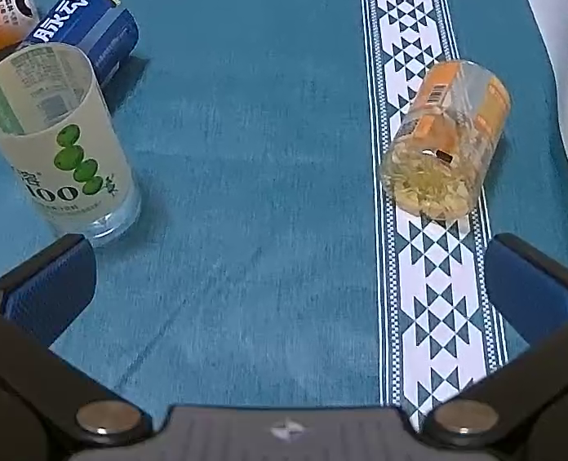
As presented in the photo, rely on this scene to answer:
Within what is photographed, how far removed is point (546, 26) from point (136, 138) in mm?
321

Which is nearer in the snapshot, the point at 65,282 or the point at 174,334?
the point at 65,282

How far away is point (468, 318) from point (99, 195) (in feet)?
0.696

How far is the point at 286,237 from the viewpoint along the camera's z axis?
0.354m

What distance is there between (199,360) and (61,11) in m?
0.238

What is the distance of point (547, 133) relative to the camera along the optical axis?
388 millimetres

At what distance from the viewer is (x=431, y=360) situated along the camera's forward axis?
319 mm

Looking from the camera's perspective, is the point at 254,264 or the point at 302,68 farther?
the point at 302,68

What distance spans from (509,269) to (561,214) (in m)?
0.263

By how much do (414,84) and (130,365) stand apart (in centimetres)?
26.3

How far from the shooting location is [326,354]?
32.1 centimetres

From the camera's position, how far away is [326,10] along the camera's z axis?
446mm

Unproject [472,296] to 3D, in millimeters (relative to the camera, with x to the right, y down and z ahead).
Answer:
(106, 40, 336)

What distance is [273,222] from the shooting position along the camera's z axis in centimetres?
36.0

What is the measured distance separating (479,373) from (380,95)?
7.81 inches

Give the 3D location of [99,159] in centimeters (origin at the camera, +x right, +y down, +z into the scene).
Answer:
(-9.4, -3.4, 29.9)

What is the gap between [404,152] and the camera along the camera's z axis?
0.324 meters

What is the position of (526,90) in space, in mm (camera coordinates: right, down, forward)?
(175, -95, 405)

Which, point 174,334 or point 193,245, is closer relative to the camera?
point 174,334

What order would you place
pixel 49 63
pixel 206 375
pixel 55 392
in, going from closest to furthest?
pixel 55 392 < pixel 49 63 < pixel 206 375

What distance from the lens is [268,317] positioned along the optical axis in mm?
331

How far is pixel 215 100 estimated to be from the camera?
0.403 meters

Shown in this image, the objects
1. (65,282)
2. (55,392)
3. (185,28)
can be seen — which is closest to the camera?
(55,392)
